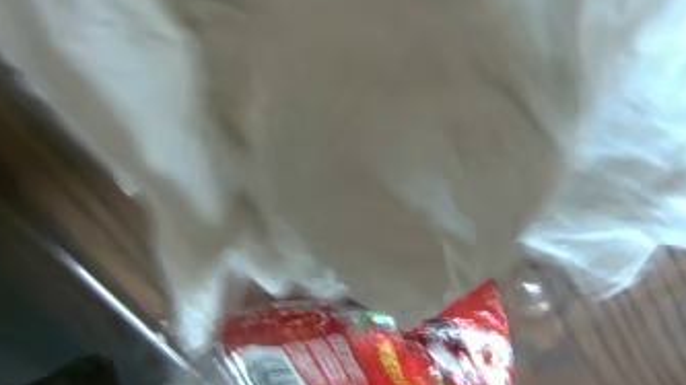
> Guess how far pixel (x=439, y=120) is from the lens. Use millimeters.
115 mm
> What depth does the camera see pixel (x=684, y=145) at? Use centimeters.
13.0 cm
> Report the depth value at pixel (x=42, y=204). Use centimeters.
14.8 cm
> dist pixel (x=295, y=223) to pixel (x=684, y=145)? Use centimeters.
8.1 cm
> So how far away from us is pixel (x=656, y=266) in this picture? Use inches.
6.2 in
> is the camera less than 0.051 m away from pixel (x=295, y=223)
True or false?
false
